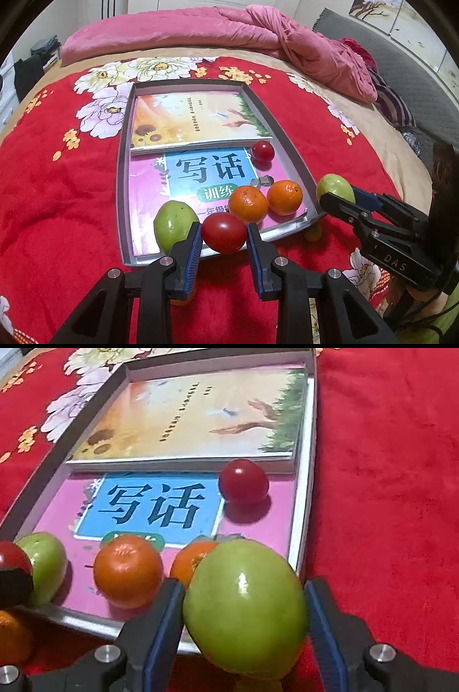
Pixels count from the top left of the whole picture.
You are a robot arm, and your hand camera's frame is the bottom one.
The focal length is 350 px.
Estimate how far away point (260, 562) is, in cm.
11.1
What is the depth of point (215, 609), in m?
0.103
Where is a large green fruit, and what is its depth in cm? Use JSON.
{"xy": [245, 605], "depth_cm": 10.1}
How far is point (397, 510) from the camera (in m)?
0.201
